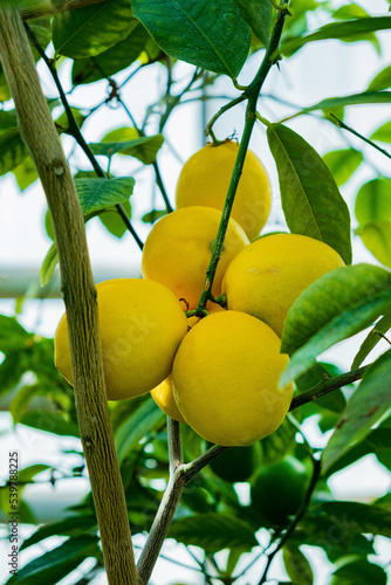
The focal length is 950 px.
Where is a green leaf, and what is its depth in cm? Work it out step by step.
Pixel: (309, 192)
Edge pixels: (274, 124), (345, 262)
Size in pixels = √((345 - 274)² + (262 - 124)²) = 155 px
Real size ≈ 9.3 cm
Distance = focal length · real size / size in pixels = 950 · 9.3 / 155 = 57.0 cm
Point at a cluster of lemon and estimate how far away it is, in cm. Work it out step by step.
Pixel: (221, 341)
Edge pixels: (179, 420), (249, 151)
Size in pixels = √((249 - 179)² + (420 - 151)²) = 278 px
Real size ≈ 15.0 cm
Distance = focal length · real size / size in pixels = 950 · 15.0 / 278 = 51.3 cm
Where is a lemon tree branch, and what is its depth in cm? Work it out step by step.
Pixel: (76, 132)
Edge pixels: (25, 25), (139, 247)
Size in pixels = √((139 - 25)² + (247 - 25)²) = 250 px
Real size ≈ 16.7 cm
Distance = focal length · real size / size in pixels = 950 · 16.7 / 250 = 63.5 cm
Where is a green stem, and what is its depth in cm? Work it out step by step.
Pixel: (241, 152)
Edge pixels: (199, 309), (281, 9)
Size in pixels = √((281 - 199)² + (309 - 9)²) = 311 px
Real size ≈ 17.1 cm
Distance = focal length · real size / size in pixels = 950 · 17.1 / 311 = 52.2 cm
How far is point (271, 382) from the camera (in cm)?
49.5
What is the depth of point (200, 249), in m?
0.554
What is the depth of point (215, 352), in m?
0.491
